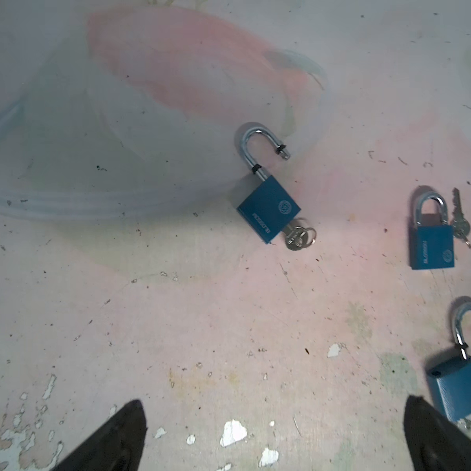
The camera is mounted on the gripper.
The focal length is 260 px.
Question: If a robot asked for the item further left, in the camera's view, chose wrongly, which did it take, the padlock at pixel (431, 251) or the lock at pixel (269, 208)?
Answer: the padlock

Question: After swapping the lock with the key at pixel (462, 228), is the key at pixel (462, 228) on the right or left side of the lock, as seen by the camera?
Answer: left

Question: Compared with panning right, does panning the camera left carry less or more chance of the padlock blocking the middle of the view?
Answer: less

